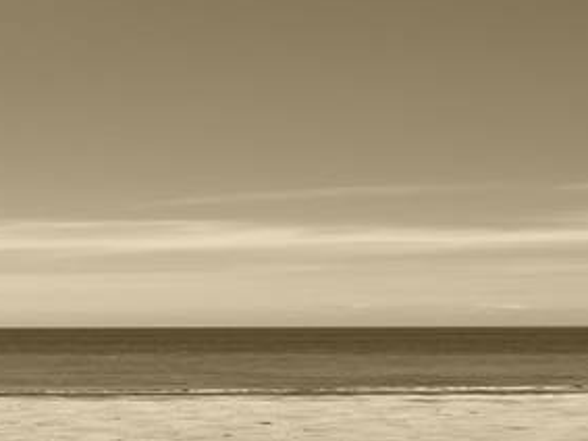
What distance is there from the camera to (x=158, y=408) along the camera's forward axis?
32.7m

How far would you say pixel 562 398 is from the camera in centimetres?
3690

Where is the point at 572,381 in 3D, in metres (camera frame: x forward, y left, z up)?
(73.34, -14.32, -8.33)

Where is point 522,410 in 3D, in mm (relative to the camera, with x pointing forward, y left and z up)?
(32356, -5200, -4356)

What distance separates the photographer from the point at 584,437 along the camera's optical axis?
26291 mm

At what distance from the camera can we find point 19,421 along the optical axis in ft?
94.3

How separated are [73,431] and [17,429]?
123cm

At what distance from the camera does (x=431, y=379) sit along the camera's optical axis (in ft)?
253

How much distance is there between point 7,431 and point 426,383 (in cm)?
4606

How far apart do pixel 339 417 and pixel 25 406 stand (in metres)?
7.99

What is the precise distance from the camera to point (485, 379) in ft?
249

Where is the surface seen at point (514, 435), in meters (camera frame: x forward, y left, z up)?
(26.67, -4.13, -4.06)

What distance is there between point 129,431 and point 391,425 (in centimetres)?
554

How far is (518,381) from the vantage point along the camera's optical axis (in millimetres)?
72097

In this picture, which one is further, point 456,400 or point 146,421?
point 456,400

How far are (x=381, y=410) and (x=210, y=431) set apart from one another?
21.6 feet

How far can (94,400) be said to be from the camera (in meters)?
36.4

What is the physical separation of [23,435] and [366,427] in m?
7.00

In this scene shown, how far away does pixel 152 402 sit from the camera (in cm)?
3520
